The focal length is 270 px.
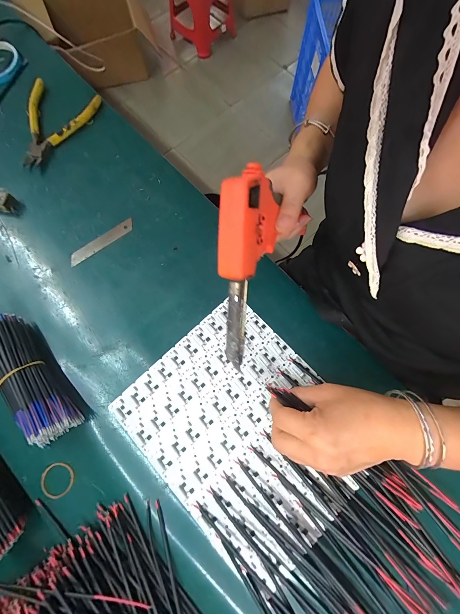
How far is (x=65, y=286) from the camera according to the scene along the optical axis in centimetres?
33.3

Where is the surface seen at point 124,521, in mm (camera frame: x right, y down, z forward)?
(-107, 218, 270)

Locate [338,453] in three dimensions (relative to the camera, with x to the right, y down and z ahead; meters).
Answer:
(0.088, 0.119, 0.216)

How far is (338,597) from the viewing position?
0.842 ft

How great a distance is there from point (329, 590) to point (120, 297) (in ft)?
1.23

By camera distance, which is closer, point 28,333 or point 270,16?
point 28,333

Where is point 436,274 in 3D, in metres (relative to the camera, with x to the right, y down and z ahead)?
(0.132, -0.021, 0.170)

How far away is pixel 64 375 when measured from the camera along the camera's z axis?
30.0 cm

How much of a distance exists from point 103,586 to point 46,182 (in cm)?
46.4

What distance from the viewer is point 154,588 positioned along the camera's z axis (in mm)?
255

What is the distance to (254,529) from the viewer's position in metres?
0.27

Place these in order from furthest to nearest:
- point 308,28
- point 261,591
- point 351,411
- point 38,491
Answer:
point 308,28
point 38,491
point 261,591
point 351,411

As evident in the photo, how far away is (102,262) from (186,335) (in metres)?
0.14

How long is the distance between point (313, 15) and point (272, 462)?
1602 millimetres

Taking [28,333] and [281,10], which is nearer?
[28,333]

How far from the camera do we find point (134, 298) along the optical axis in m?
0.33

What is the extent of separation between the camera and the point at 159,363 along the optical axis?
12.15 inches

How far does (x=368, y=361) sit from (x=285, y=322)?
0.10 meters

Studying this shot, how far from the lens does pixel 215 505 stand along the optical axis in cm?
27.4

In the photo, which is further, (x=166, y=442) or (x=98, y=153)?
(x=98, y=153)

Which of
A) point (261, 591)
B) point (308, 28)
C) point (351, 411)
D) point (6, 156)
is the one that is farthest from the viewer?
point (308, 28)

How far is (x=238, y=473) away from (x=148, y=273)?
251 mm

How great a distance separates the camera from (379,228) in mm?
187
